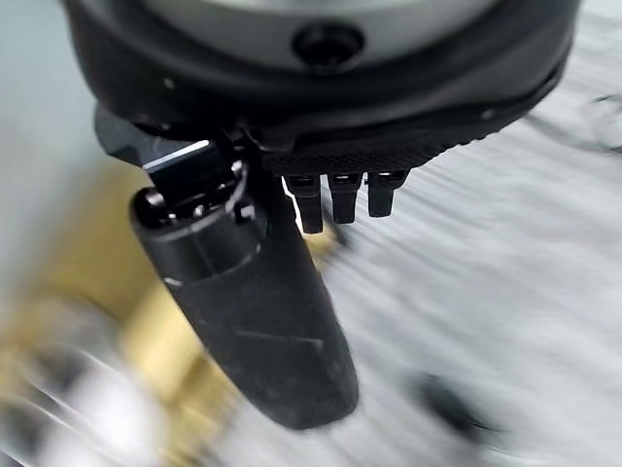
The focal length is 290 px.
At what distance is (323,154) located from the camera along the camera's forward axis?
6.3 centimetres

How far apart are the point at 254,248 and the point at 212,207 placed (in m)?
0.012

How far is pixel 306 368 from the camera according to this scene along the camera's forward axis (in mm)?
80

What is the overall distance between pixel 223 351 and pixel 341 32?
67mm

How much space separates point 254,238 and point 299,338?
0.099 ft

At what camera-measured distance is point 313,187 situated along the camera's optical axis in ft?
0.405

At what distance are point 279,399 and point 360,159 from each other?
68 mm

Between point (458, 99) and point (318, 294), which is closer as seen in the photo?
point (458, 99)

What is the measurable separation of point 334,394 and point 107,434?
40.8 centimetres

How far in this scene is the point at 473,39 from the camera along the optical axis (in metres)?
0.042

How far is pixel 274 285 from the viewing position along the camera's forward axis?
0.221 feet

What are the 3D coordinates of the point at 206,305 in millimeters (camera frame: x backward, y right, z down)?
(-63, -22, 13)

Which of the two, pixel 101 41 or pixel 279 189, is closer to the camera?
pixel 101 41

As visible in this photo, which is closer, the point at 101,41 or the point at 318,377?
the point at 101,41

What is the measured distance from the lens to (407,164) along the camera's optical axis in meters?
0.074

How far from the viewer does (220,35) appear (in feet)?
0.138

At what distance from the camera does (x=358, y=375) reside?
0.595m

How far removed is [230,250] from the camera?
0.192 ft

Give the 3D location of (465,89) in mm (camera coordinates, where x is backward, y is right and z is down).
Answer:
(-48, 25, -25)

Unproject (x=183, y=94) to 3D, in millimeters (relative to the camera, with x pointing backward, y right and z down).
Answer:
(-48, -21, -24)
